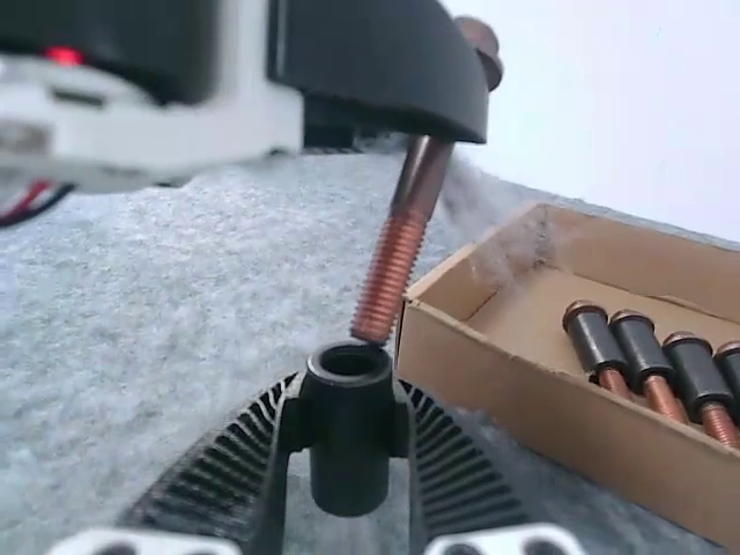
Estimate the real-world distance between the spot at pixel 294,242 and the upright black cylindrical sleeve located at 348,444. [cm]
24.4
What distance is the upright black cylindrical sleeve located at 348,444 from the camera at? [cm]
11.1
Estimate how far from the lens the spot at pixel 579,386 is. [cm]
17.0
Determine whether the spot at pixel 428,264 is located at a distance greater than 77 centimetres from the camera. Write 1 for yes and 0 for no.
0
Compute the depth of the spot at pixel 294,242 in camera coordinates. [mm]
343
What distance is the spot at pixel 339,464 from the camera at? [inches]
4.5
